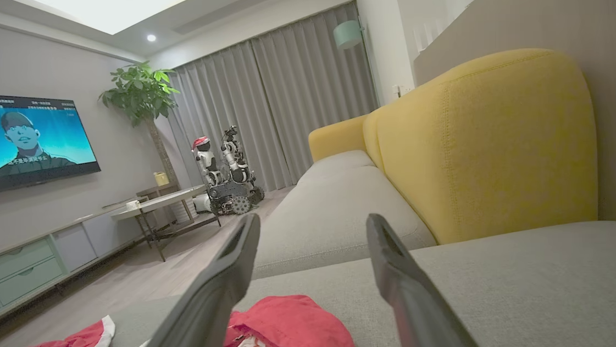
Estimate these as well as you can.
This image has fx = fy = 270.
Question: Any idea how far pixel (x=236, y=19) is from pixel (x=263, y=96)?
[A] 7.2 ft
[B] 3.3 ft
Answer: B

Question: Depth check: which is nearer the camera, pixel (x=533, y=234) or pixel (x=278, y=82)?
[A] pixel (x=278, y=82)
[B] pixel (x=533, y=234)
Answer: B

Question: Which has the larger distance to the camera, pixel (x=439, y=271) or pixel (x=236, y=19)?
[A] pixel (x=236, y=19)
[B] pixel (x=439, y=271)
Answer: A

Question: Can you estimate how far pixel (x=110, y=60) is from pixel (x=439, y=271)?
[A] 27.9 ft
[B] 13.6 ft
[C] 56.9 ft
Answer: B

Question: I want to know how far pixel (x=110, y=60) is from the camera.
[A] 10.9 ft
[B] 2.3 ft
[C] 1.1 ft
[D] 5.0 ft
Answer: A

